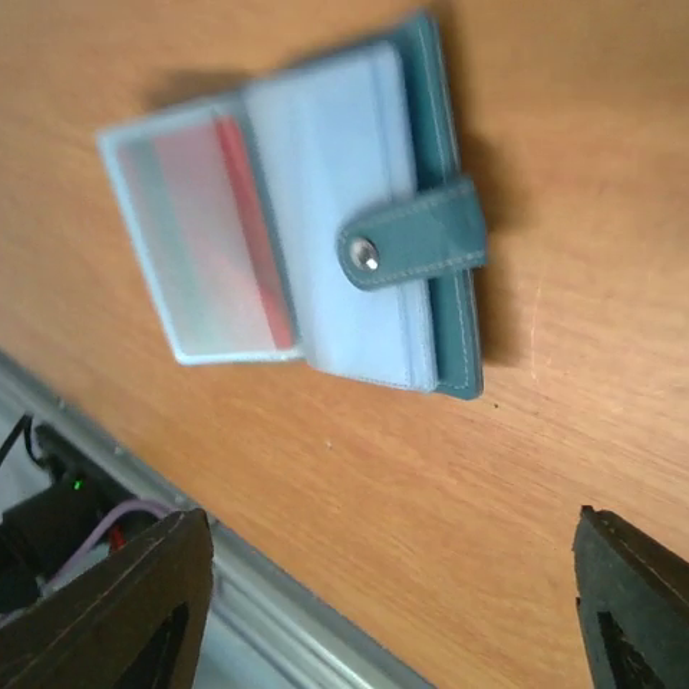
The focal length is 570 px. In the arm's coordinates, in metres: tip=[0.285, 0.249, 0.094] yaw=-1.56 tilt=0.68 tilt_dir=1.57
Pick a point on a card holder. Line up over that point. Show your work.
Card holder: at (293, 226)
Where the gripper would land: (586, 361)
Gap right in the picture ~ -0.096 m
Gap up in the picture ~ 0.026 m
Picture right, in the arm's axes = (cos(yaw), sin(yaw)) = (cos(-1.56), sin(-1.56)) = (0.011, -1.000)
Picture up, in the arm's axes = (-sin(yaw), cos(yaw)) = (1.000, 0.011)
Move = gap right * picture right + gap up * picture up = -0.096 * (0.011, -1.000) + 0.026 * (1.000, 0.011) = (0.025, 0.096) m
Goal = tip + move = (0.285, 0.249) + (0.025, 0.096) = (0.310, 0.345) m
Distance to move = sqrt(0.025**2 + 0.096**2) = 0.099 m
Lined up already (within 0.02 m)? 0.099 >= 0.02, so no
